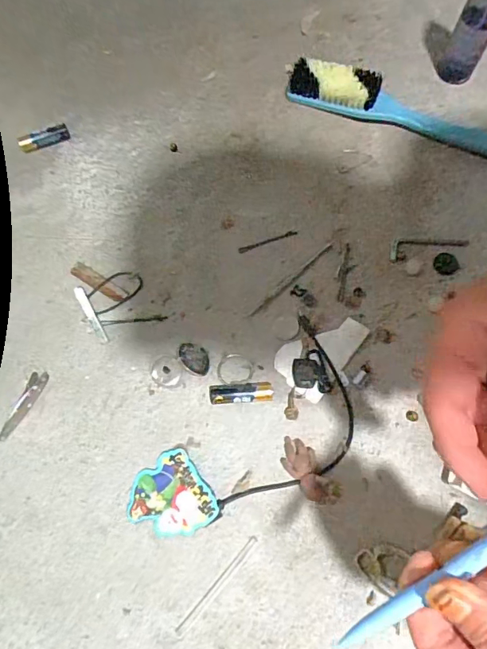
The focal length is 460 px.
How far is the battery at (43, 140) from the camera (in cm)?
46.4
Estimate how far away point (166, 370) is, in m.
0.378
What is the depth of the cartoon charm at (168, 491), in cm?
34.5
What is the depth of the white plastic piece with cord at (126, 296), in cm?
40.4
